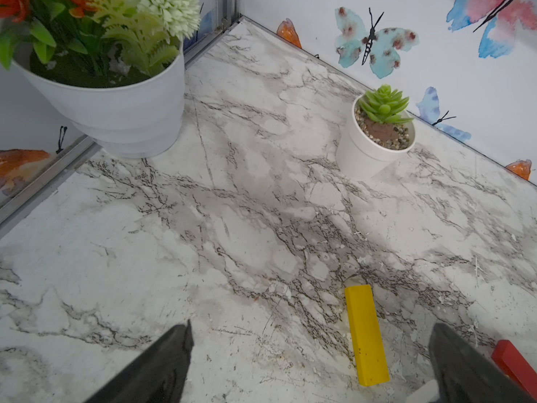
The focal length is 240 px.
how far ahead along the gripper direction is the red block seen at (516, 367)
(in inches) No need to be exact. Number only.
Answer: 4
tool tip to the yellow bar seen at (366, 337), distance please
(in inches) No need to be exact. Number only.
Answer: 8
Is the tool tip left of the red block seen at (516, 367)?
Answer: yep
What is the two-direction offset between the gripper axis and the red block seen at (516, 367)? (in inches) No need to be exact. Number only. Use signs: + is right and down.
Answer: [10, 9]
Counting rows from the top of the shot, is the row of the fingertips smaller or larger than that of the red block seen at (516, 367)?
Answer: smaller
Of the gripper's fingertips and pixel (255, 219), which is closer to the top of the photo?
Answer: pixel (255, 219)
